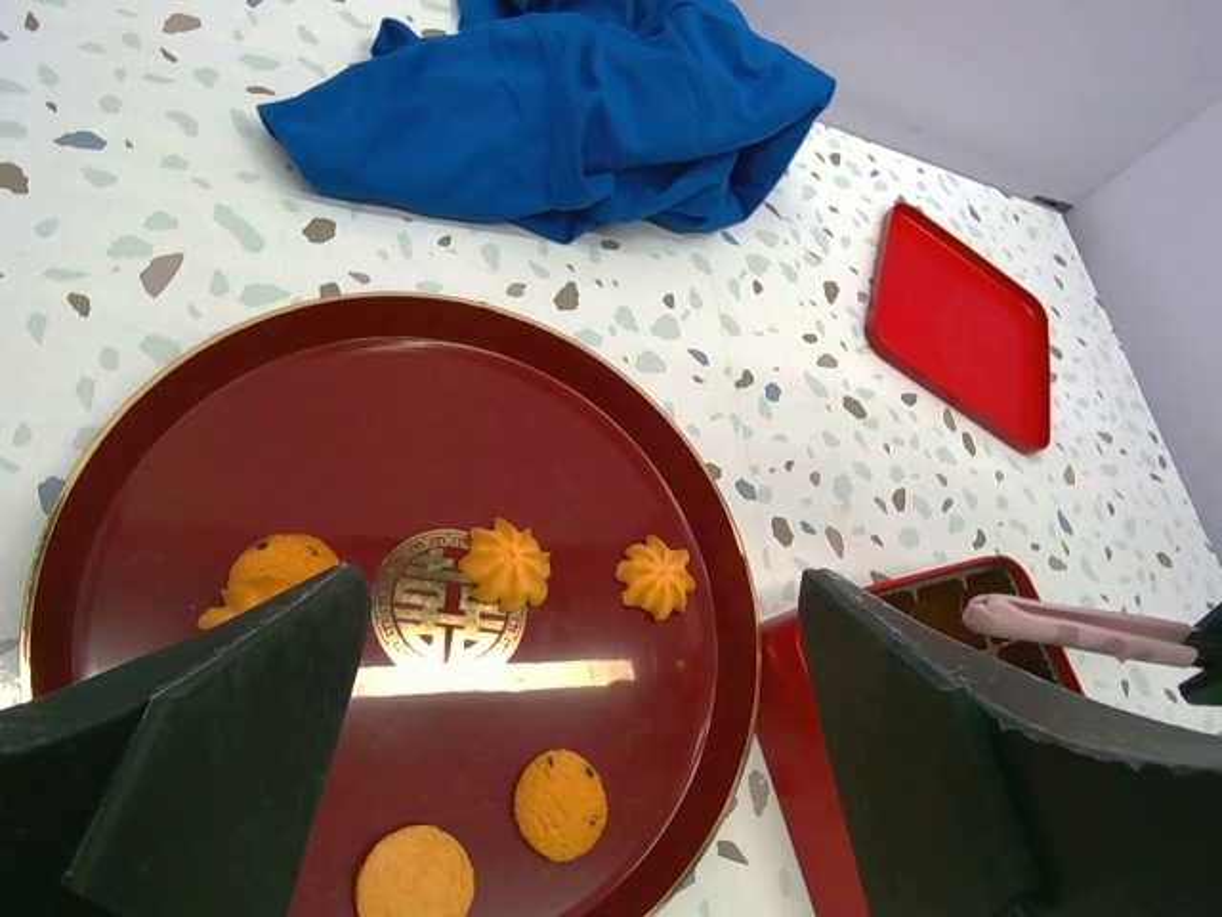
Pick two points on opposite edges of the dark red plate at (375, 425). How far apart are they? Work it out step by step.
Actual span ≈ 29.7 cm
Opposite edges: (151, 385), (701, 850)
Span in pixels = √((701 − 151)² + (850 − 385)²) = 720 px
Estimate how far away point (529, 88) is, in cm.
43.1
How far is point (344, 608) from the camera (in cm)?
13.4
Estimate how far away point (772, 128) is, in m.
0.47
